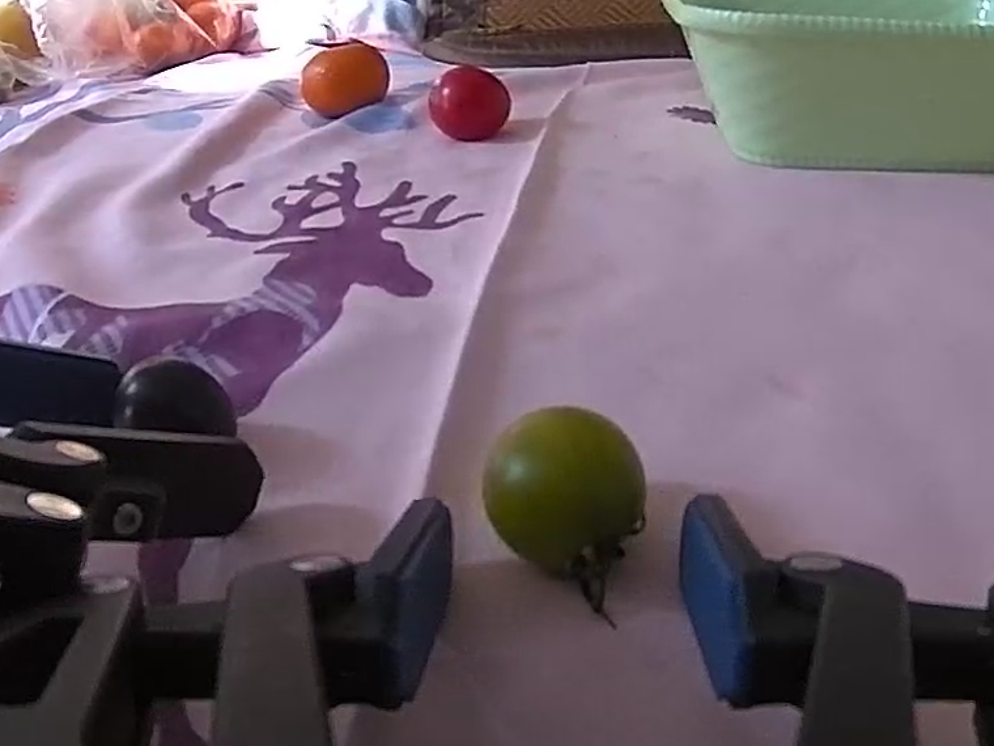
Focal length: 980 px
the green tomato at pixel (565, 508) width estimate = 2.7cm
